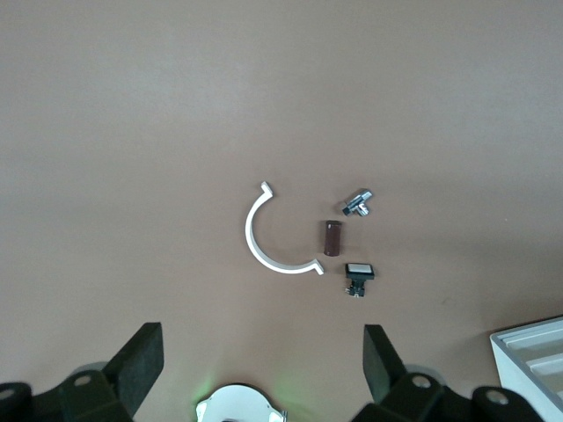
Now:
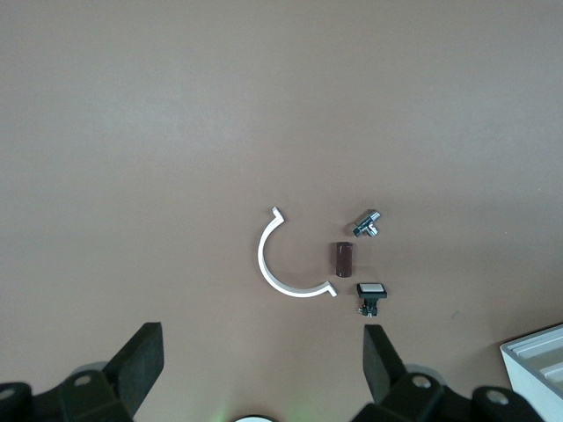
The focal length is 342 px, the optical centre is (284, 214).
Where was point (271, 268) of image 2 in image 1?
[259, 243]
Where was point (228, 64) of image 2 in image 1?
[220, 31]
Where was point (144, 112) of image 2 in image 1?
[136, 79]
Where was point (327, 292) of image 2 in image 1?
[314, 270]
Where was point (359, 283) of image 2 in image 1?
[347, 263]
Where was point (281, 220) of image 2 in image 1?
[270, 195]
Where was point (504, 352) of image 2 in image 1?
[493, 342]
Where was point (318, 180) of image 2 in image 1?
[309, 156]
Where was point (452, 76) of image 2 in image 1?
[458, 48]
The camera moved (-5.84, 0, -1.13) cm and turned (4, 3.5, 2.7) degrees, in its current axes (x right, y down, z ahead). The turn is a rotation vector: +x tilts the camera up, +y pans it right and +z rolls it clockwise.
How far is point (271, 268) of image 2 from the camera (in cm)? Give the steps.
Same point in image 1: (259, 243)
Lens distortion: small
With the camera's turn undone = (259, 243) rotated by (-4, -3.5, -2.7) degrees = (240, 269)
Parallax in x = 240 - 271 = -31 px
Pixels from centre = 240 - 284 = -44 px
Depth = (focal length * move right - pixels from centre * move ahead) / parallax = (342 * (-5.84) - (-44) * (-1.13)) / (-31) = (-1997.28 - 49.72) / (-31) = -2047 / (-31) = 66.0 cm
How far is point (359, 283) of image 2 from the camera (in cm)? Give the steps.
Same point in image 1: (347, 263)
Lens distortion: small
With the camera's turn undone = (347, 263) rotated by (-4, -3.5, -2.7) degrees = (329, 285)
Parallax in x = 329 - 359 = -30 px
Pixels from centre = 329 - 284 = 45 px
Depth = (focal length * move right - pixels from centre * move ahead) / parallax = (342 * (-5.84) - 45 * (-1.13)) / (-30) = (-1997.28 - (-50.85)) / (-30) = -1946.43 / (-30) = 64.9 cm
